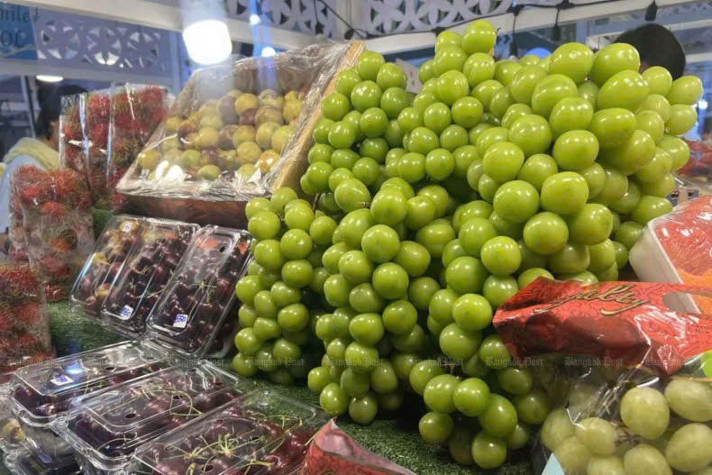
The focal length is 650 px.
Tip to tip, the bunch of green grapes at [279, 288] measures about 15.9 cm.
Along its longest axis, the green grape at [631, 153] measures 3.3 cm.
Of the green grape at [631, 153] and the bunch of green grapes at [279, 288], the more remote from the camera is the bunch of green grapes.
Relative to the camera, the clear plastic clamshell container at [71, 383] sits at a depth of 58.0 cm.
